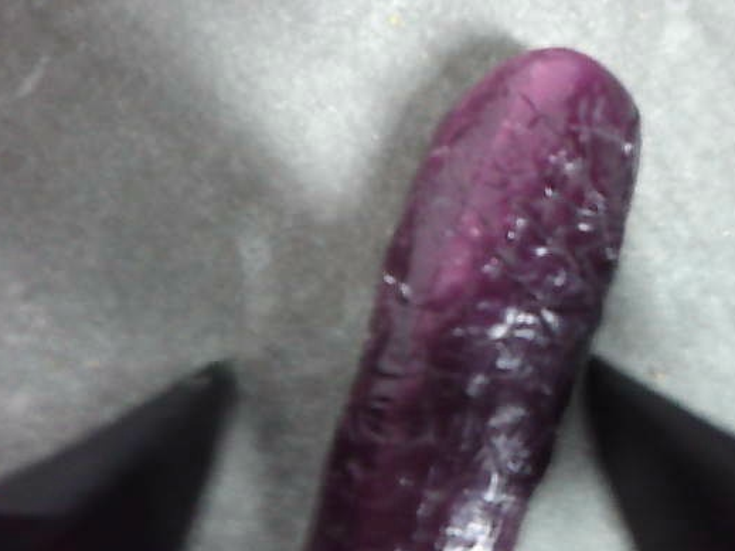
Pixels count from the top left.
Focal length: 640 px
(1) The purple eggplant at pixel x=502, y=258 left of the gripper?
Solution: no
